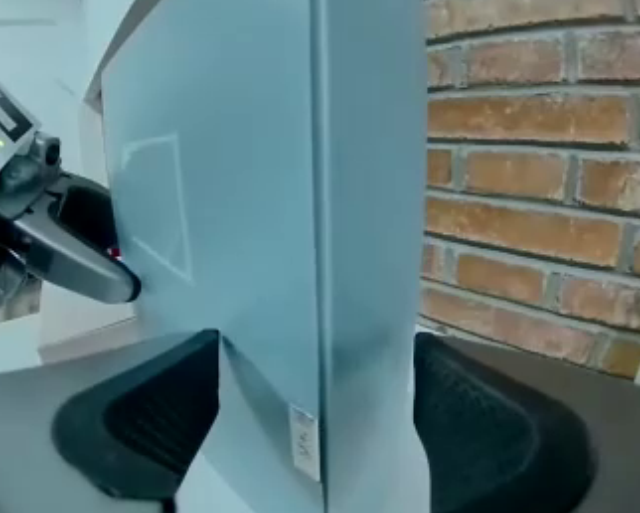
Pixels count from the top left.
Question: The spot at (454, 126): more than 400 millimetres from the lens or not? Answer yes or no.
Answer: no

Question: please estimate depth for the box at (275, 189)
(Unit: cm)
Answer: 6 centimetres

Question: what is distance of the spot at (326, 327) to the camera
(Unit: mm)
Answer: 69 millimetres

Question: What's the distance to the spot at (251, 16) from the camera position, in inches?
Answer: 2 inches

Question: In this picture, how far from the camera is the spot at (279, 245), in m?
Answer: 0.07 metres

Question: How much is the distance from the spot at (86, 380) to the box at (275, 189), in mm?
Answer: 58 millimetres

